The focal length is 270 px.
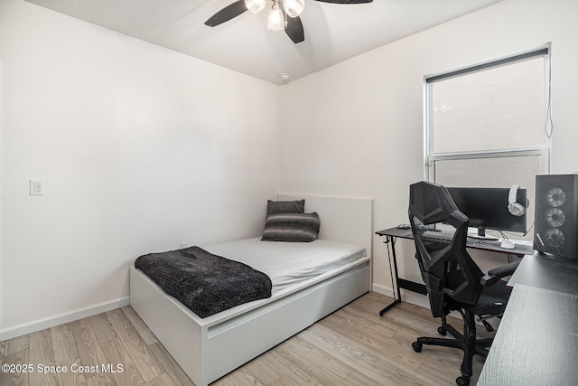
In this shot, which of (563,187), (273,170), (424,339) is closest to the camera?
(563,187)

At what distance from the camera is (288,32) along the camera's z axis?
2139 millimetres

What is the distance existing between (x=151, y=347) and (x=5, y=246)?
53.1 inches

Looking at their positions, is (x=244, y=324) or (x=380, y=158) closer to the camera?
(x=244, y=324)

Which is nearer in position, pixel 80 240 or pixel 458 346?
pixel 458 346

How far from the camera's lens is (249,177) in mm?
3598

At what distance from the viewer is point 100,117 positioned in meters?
2.44

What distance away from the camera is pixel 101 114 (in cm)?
245

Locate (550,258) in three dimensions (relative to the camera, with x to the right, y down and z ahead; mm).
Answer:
(1485, 369, 1542)

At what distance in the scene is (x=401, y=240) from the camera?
9.07ft

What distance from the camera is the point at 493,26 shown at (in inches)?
86.1

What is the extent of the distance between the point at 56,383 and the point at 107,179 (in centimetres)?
156

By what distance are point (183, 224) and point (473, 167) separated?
290cm

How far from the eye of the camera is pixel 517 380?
54 cm

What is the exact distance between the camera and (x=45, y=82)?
2.19m

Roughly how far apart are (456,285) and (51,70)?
3388mm

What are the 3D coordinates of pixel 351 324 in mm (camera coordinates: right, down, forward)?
(530, 1114, 2293)

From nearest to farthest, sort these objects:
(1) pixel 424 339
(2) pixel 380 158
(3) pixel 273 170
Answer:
(1) pixel 424 339 < (2) pixel 380 158 < (3) pixel 273 170

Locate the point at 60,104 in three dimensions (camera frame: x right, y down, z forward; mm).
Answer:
(-1901, -735, 2254)

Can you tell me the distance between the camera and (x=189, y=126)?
301 centimetres

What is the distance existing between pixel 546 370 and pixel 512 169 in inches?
84.3

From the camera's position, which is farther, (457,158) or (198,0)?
(457,158)

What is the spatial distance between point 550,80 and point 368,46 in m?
1.55
